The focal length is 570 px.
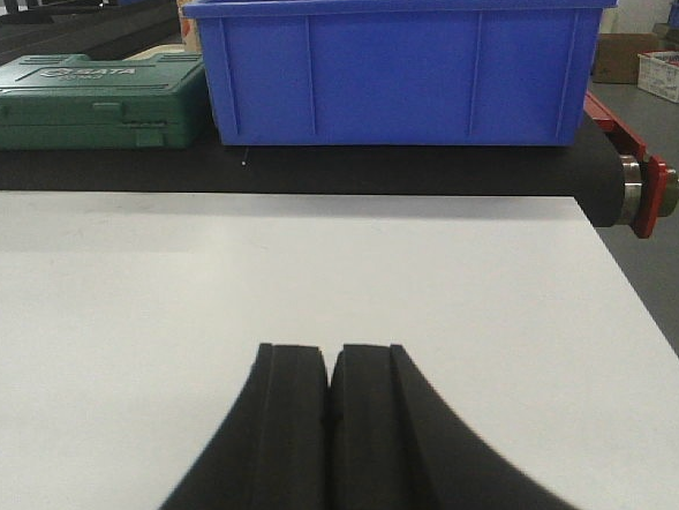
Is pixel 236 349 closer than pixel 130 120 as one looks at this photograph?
Yes

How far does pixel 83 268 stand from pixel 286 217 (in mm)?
212

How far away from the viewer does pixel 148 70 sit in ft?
2.649

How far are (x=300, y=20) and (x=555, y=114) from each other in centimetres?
31.0

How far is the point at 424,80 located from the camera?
0.656 m

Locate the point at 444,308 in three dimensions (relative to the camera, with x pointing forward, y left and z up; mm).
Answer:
(478, -87, -44)

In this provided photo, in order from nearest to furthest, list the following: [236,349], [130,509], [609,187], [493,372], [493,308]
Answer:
1. [130,509]
2. [493,372]
3. [236,349]
4. [493,308]
5. [609,187]

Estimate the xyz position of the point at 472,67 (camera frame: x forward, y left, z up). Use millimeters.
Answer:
(642, -150, 212)

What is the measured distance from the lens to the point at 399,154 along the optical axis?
2.306 feet

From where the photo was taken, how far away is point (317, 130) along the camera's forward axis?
0.704m

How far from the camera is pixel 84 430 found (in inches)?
14.67

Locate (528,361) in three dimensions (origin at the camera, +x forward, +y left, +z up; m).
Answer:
(0.417, -0.136, -0.076)

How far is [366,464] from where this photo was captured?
8.3 cm

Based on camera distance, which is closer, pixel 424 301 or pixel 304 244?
pixel 424 301

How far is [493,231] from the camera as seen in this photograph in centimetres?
59.2

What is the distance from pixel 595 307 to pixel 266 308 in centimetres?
26.9

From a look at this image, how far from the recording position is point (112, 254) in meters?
0.579

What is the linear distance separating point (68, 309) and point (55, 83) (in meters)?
0.412

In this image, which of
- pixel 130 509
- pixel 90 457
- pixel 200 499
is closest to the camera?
pixel 200 499

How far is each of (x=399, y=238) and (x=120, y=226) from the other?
12.11 inches

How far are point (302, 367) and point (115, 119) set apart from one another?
69.6 cm

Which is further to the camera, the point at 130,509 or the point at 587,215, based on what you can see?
the point at 587,215

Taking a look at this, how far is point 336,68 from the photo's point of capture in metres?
0.661
